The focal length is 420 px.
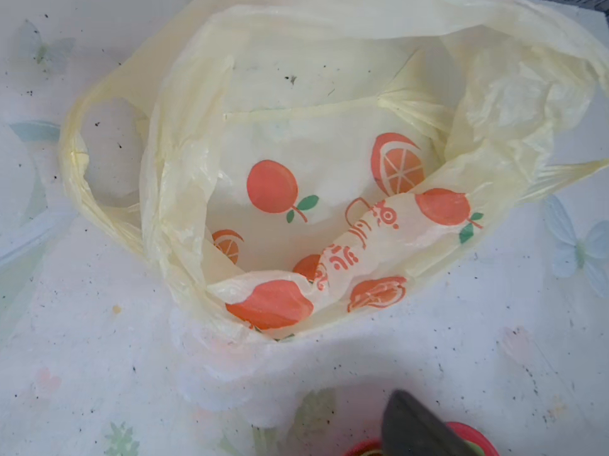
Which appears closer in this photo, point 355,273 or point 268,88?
point 355,273

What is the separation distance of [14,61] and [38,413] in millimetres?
227

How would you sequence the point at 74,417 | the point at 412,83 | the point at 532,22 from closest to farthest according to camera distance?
1. the point at 74,417
2. the point at 532,22
3. the point at 412,83

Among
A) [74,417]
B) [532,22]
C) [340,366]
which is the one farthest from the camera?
[340,366]

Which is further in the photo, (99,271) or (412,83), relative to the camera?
(412,83)

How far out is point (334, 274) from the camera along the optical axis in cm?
31.9

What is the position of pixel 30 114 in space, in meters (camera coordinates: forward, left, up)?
(0.258, 0.193, 0.075)

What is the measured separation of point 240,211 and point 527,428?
1.040 ft

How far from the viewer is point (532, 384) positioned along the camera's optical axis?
0.479 metres

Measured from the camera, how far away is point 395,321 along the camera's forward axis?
40.8 centimetres

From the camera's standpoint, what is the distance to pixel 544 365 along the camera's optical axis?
1.613 feet

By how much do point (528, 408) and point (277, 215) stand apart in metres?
0.286

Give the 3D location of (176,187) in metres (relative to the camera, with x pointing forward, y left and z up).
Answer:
(0.237, 0.074, 0.022)

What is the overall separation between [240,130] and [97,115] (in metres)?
0.119

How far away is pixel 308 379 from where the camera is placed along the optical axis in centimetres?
35.3

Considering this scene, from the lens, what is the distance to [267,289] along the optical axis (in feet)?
0.868

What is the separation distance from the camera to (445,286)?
0.445 metres

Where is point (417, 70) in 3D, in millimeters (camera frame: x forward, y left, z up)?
(473, -109, 154)

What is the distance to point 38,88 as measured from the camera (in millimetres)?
262

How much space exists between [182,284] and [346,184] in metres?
0.202

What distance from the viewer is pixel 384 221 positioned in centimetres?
38.7

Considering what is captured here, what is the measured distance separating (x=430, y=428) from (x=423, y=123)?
0.405 m

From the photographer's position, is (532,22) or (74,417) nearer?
(74,417)
